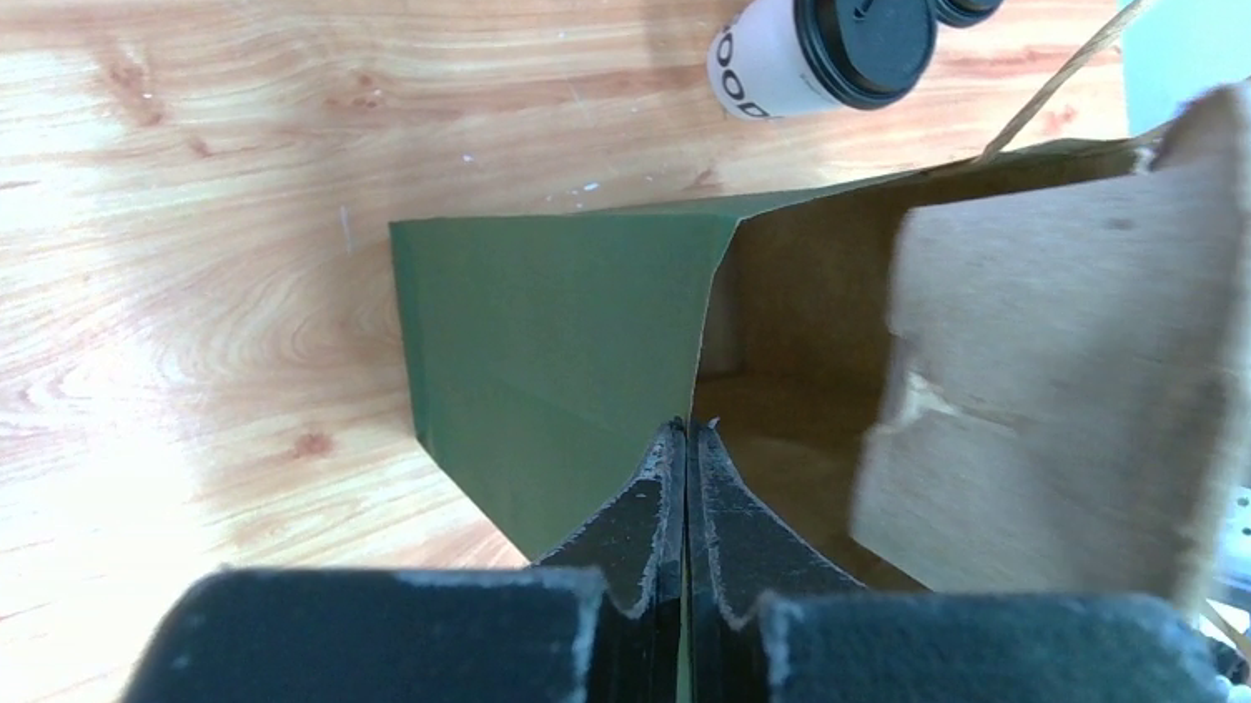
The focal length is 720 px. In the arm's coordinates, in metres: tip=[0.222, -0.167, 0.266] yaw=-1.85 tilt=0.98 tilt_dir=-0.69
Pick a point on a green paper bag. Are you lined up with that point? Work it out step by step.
Green paper bag: at (541, 361)
Where the gripper would land if lowered vertically: (430, 372)
Error right in the picture ≈ -0.007 m, after correcting for the viewing angle (in raw pixels, the point is right of the landing spot)
Error up in the picture ≈ 0.013 m
Picture right, in the arm's axes = (cos(yaw), sin(yaw)) = (cos(-1.85), sin(-1.85)) = (-0.276, -0.961)
Picture up, in the arm's axes = (-sin(yaw), cos(yaw)) = (0.961, -0.276)
Move = error right × picture right + error up × picture up = -0.007 × (-0.276, -0.961) + 0.013 × (0.961, -0.276) = (0.014, 0.003) m
New position = tip + move = (0.222, -0.167) + (0.014, 0.003) = (0.236, -0.164) m
Length of the move = √(0.014² + 0.003²) = 0.014 m
Lined up (within 0.02 m)? 0.014 < 0.02, so yes
